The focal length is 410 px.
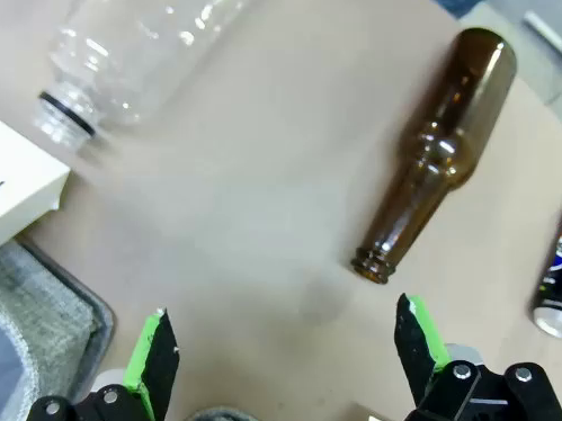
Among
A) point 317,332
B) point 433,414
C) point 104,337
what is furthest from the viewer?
point 317,332

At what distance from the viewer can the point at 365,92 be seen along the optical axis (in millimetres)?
275

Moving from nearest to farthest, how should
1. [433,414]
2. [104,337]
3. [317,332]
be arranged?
[433,414] → [104,337] → [317,332]

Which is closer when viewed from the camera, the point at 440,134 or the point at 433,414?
the point at 433,414

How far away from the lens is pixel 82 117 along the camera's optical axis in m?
0.218

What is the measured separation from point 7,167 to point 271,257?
164 mm

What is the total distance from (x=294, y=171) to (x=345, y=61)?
0.090 meters

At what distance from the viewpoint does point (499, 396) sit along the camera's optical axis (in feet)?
0.291

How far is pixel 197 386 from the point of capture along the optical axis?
0.774ft

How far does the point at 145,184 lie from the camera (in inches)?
9.68

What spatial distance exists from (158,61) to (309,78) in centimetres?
10.2

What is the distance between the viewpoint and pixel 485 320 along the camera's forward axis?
27.0cm

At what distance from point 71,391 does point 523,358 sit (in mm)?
327

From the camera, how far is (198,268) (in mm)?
245

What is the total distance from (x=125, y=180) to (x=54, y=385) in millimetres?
132

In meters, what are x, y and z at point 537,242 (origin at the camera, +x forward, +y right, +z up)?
(0.286, 0.207, -0.025)

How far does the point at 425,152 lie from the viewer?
234 mm

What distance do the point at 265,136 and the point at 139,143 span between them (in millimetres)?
81

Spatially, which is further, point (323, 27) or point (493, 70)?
point (323, 27)

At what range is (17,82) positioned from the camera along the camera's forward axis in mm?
239

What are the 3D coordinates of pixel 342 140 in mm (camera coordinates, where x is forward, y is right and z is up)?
(268, 41, 47)

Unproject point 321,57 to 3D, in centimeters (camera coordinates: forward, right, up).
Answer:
(27.3, 2.9, 10.6)

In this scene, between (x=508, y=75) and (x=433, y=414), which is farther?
(x=508, y=75)
